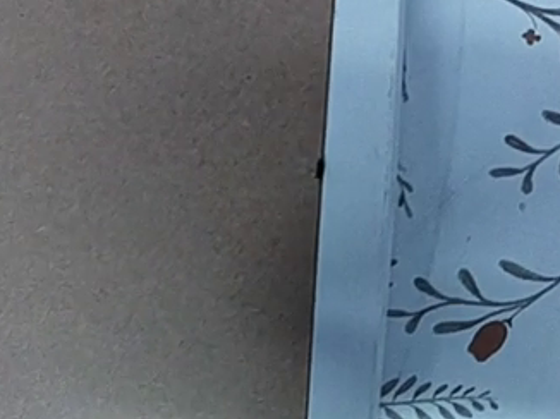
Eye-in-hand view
Q: Would you say the surface at column 358, row 28 lies more than 210 millimeters from where the camera is?
A: no
Q: please estimate depth for the surface at column 145, row 378
Report lengths in millimetres.
A: 153 millimeters
Q: How far does the camera sit from the surface at column 430, row 208 (millimetres)?
A: 137 millimeters
